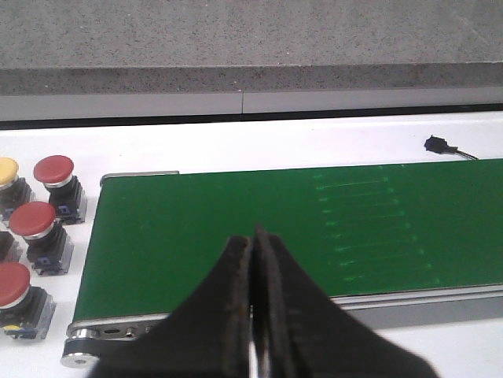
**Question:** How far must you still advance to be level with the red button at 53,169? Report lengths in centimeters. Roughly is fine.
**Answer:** 28

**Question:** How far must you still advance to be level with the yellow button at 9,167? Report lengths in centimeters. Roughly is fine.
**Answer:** 28

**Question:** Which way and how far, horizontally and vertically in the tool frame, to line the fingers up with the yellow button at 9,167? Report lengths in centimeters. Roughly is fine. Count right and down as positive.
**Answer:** [-24, 6]

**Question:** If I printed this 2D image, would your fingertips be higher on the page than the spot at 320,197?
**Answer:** no

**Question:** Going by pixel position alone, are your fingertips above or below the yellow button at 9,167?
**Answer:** below

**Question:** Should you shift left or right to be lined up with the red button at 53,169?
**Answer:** left

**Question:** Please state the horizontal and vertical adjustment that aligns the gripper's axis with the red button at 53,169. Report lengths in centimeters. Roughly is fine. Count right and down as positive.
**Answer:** [-20, 6]

